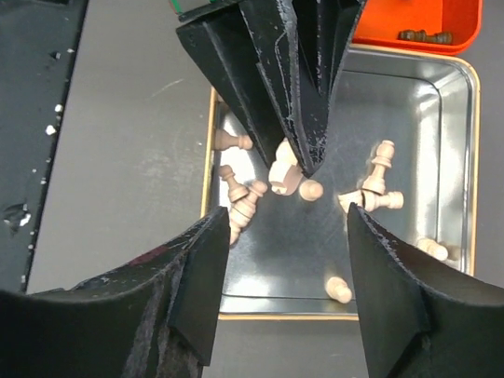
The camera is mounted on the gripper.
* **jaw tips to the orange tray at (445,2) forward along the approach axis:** 0.220 metres
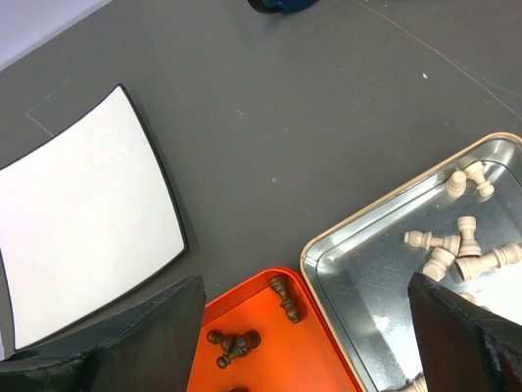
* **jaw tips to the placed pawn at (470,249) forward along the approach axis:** 0.099 metres
